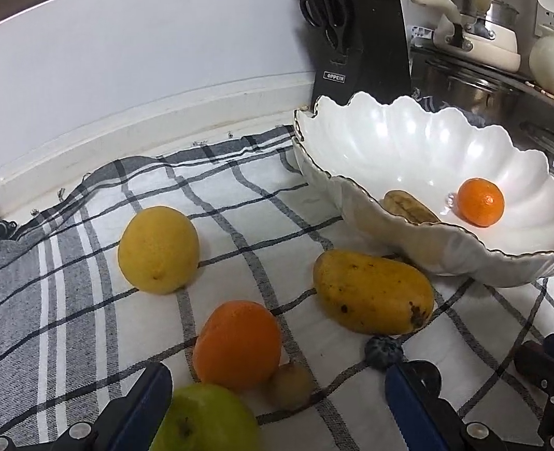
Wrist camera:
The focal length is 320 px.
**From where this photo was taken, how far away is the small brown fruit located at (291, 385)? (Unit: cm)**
About 13.6 centimeters.

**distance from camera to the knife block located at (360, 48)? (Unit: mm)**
About 387 millimeters.

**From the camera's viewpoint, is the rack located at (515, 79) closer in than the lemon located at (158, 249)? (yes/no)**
No.

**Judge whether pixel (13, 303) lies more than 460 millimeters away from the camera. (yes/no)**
No.

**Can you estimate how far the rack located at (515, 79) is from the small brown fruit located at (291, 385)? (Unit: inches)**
About 22.7 inches.

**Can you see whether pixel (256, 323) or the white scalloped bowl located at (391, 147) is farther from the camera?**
The white scalloped bowl located at (391, 147).

